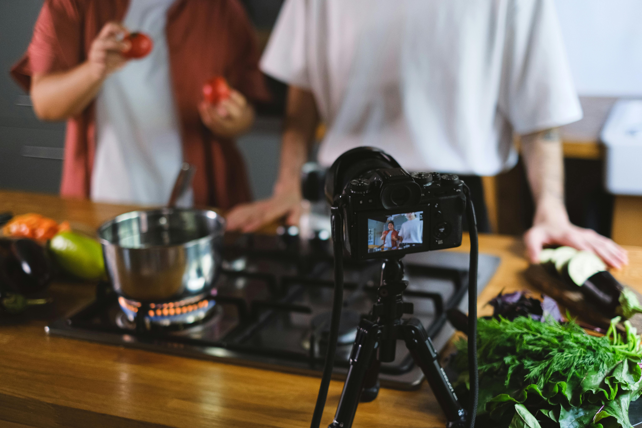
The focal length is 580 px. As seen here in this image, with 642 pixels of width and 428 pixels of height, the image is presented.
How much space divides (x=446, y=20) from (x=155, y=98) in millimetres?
782

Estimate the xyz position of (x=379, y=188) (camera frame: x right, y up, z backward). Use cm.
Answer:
(5, 2, -49)

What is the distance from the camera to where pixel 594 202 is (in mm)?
2049

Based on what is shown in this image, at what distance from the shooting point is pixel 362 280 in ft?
3.10

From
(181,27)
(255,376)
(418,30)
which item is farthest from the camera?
(181,27)

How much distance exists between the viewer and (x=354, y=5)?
4.50 ft

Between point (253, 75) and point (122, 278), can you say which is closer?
point (122, 278)

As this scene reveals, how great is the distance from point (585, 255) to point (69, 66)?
1.11 meters

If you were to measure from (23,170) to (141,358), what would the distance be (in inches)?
30.9

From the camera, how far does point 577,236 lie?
105cm

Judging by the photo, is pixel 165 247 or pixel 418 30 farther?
pixel 418 30

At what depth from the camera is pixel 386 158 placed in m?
0.57

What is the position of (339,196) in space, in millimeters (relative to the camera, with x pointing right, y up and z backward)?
(16, 15, -504)

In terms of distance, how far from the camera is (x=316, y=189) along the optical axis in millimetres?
1132

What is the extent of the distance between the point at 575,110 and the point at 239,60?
93 cm

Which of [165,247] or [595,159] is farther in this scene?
[595,159]

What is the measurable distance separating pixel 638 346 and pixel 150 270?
0.58m

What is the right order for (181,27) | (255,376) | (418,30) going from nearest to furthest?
(255,376) → (418,30) → (181,27)

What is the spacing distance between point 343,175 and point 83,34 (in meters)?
0.95

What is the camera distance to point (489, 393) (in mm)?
594

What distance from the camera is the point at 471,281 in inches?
20.5

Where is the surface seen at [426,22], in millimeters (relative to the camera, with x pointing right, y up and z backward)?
(237, 430, -1306)

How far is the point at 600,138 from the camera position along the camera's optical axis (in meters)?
1.61
